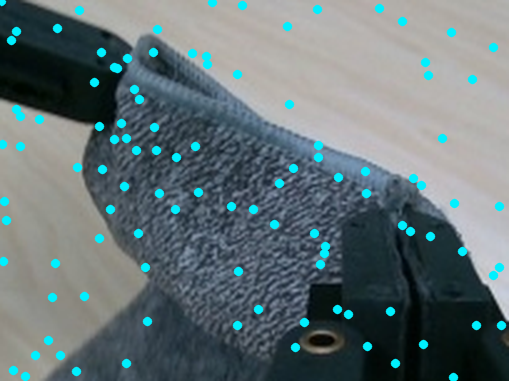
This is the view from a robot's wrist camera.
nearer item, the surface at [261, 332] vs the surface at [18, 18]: The surface at [261, 332].
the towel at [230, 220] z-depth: 13.5 centimeters.
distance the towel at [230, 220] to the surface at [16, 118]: 26.3 centimeters.
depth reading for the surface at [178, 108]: 14.3 centimeters.
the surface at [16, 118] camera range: 35.6 centimeters.
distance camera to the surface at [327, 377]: 6.2 centimeters.
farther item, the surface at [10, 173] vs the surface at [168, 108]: The surface at [10, 173].
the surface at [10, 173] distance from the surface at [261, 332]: 23.8 centimeters.
